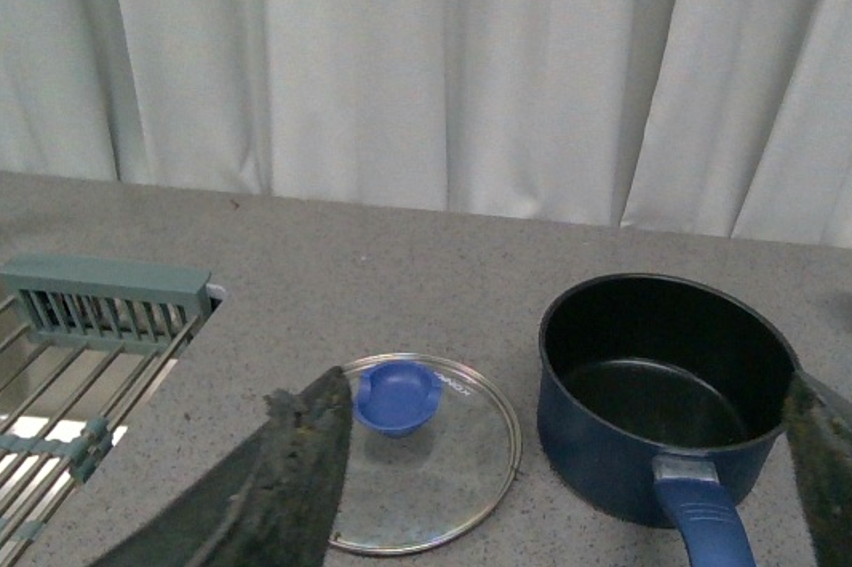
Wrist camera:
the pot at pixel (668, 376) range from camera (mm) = 507
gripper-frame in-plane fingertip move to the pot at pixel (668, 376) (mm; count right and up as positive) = (123, -257)
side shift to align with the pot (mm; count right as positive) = 123
